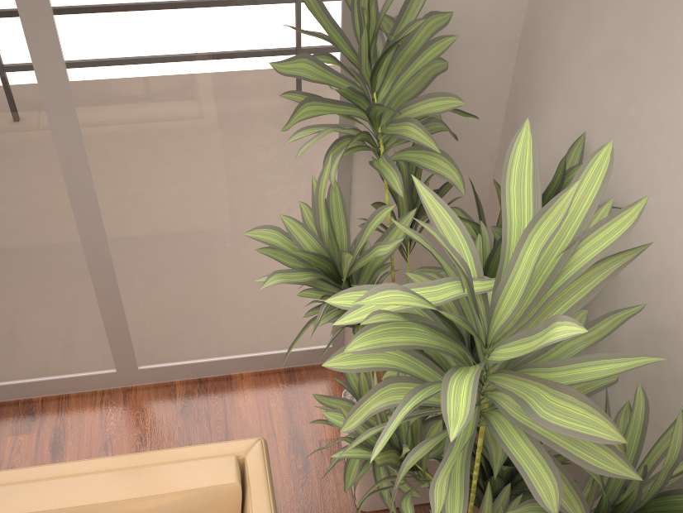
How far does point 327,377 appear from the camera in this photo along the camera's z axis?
138 inches

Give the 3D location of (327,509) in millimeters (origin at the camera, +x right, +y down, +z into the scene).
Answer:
(-57, 1047, 2942)

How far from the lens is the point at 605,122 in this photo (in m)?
2.19

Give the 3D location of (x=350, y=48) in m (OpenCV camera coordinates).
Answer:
(0.02, -0.58, 2.13)

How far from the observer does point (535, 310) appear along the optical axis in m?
1.23

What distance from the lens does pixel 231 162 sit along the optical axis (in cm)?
279

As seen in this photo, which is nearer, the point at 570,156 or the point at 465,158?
the point at 570,156

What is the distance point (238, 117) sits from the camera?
2.69m

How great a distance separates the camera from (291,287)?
3.23m

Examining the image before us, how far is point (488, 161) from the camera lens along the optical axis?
9.93 feet

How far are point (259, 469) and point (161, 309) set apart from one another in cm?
122

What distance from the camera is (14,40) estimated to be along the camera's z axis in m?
2.37

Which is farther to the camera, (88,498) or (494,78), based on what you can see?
(494,78)

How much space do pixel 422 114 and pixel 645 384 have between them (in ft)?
3.23

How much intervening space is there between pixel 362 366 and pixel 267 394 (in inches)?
81.4

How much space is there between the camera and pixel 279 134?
2.76 meters

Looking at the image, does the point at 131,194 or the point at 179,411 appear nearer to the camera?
the point at 131,194

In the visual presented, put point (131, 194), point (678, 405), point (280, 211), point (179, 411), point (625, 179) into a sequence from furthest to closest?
point (179, 411) > point (280, 211) > point (131, 194) > point (625, 179) > point (678, 405)

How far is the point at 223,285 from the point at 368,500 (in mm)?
1092

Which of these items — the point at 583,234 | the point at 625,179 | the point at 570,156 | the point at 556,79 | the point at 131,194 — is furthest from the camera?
the point at 131,194

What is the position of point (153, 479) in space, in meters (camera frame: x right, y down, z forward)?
(-0.55, 0.65, 2.08)

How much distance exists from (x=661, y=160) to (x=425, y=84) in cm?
73

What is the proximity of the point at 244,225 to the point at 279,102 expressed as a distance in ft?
1.79
